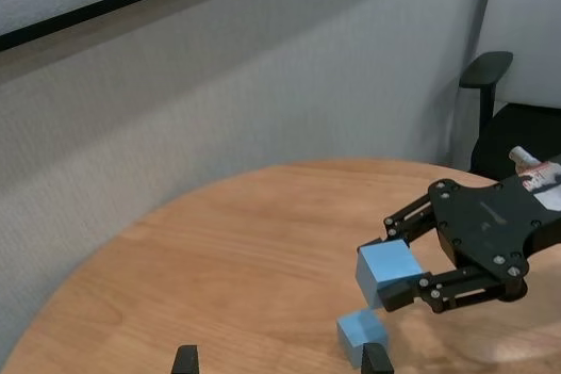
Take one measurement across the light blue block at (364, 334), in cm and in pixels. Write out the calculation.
True span ≈ 3.5 cm
Opposite edges: (342, 346), (382, 325)
Span in pixels = sqrt((382 - 342)^2 + (346 - 325)^2) = 45 px
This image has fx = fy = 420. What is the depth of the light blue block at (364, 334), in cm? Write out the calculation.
Depth = focal length * true span / span in pixels = 420 * 3.5 / 45 = 32.7 cm
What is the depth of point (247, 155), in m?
0.67
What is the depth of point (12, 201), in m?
0.43
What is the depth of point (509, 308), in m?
0.35
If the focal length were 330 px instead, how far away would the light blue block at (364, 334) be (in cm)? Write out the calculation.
Depth = focal length * true span / span in pixels = 330 * 3.5 / 45 = 25.7 cm
